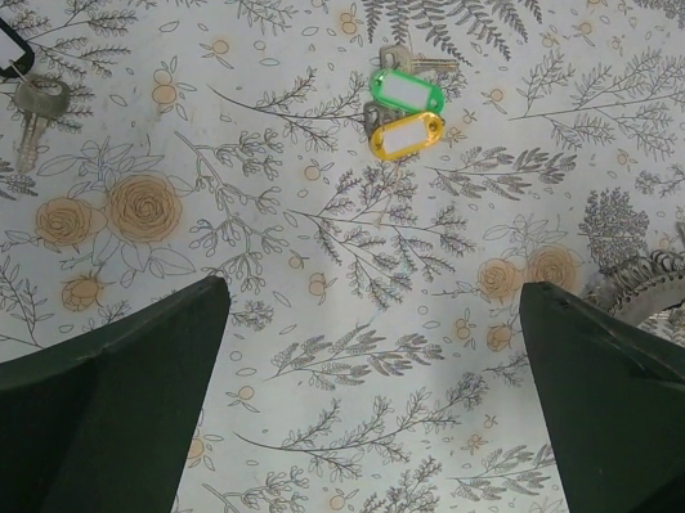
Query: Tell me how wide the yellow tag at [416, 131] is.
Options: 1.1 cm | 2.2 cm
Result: 2.2 cm
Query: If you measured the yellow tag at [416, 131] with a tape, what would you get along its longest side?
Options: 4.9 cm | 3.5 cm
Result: 4.9 cm
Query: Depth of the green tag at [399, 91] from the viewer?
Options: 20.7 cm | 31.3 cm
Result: 31.3 cm
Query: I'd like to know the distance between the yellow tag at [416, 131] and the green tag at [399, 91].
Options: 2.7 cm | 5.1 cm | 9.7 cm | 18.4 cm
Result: 2.7 cm
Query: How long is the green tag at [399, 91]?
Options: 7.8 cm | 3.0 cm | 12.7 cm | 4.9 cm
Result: 4.9 cm
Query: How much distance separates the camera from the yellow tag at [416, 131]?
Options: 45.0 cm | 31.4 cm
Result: 31.4 cm
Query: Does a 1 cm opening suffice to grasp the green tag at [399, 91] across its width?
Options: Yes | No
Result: No
